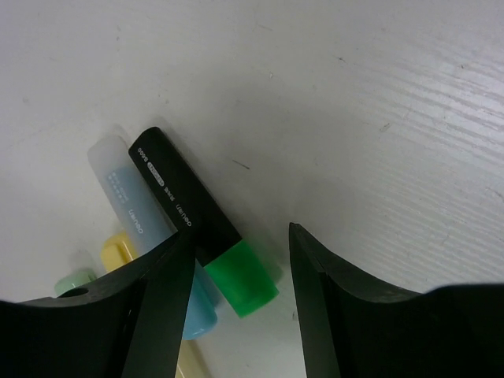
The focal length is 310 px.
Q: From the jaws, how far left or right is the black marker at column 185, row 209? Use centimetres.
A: Just about 2.8 centimetres to the left.
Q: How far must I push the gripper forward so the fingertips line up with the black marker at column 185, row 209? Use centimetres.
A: Around 1.1 centimetres to go.
